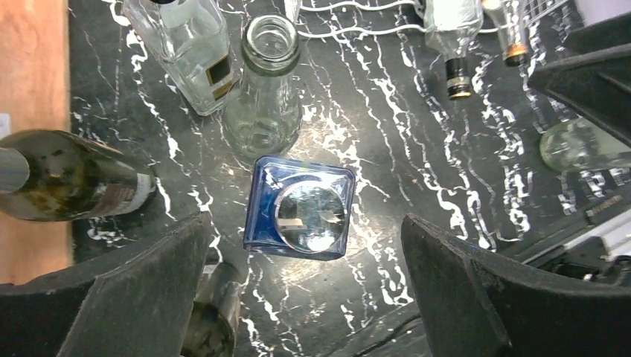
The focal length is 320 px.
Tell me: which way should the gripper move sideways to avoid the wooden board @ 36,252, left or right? Right.
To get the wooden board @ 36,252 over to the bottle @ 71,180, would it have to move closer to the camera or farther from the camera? Closer.
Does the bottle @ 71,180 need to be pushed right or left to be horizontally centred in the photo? Right.
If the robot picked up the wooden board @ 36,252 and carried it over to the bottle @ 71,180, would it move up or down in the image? Up.
